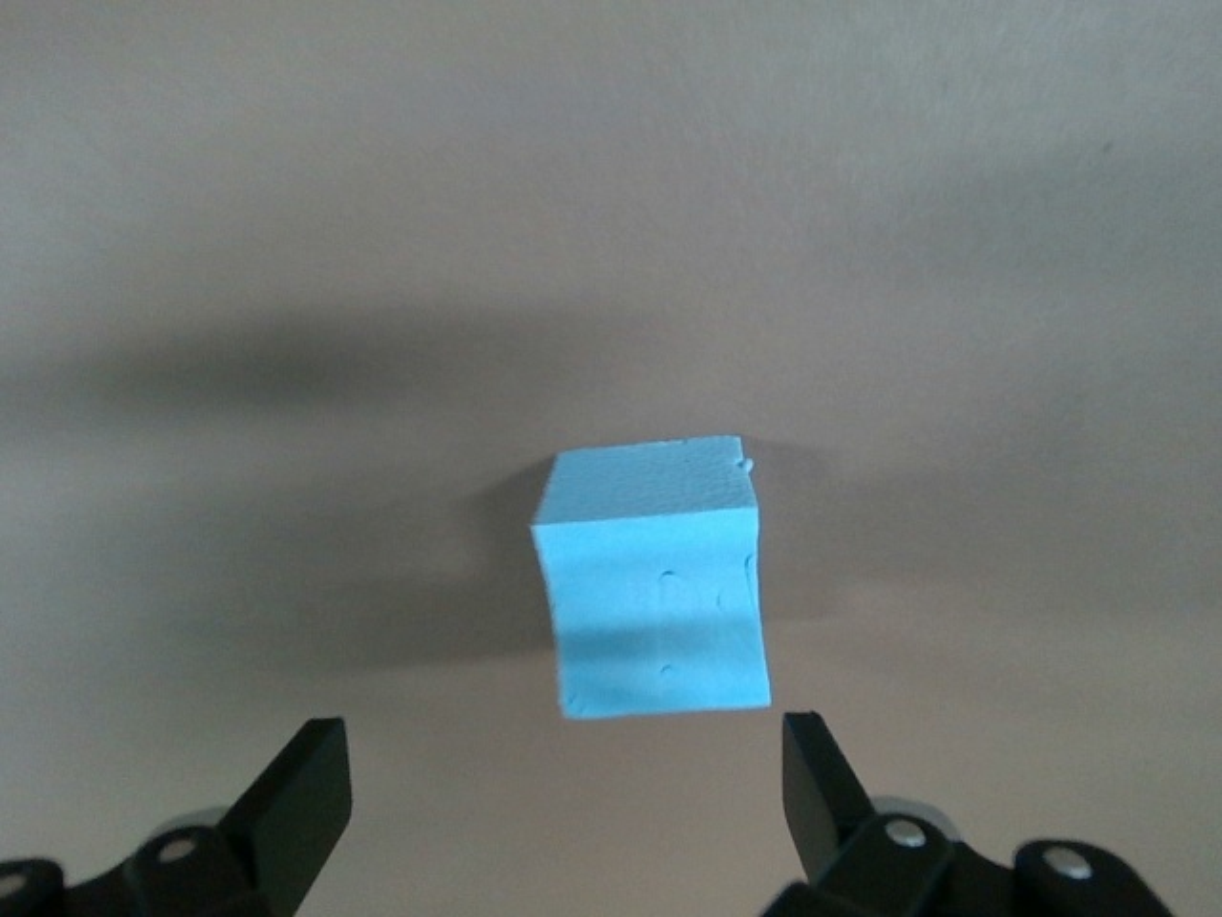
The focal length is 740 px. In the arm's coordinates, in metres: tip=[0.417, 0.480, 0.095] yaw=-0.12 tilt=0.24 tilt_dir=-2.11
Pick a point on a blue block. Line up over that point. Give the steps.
Blue block: at (646, 530)
Going straight down, the gripper lands at: (582, 661)
Offset right in the picture ≈ 0.017 m
Offset up in the picture ≈ 0.036 m
Picture right, in the arm's axes = (cos(yaw), sin(yaw)) = (cos(-0.12), sin(-0.12)) = (0.993, -0.120)
Picture up, in the arm's axes = (-sin(yaw), cos(yaw)) = (0.120, 0.993)
Move = offset right * picture right + offset up * picture up = 0.017 * (0.993, -0.120) + 0.036 * (0.120, 0.993) = (0.021, 0.034) m
Target = tip + move = (0.417, 0.480) + (0.021, 0.034) = (0.438, 0.514) m
Distance to move = sqrt(0.021^2 + 0.034^2) = 0.040 m
Lined up to begin with (within 0.02 m)? 0.040 >= 0.02, so no
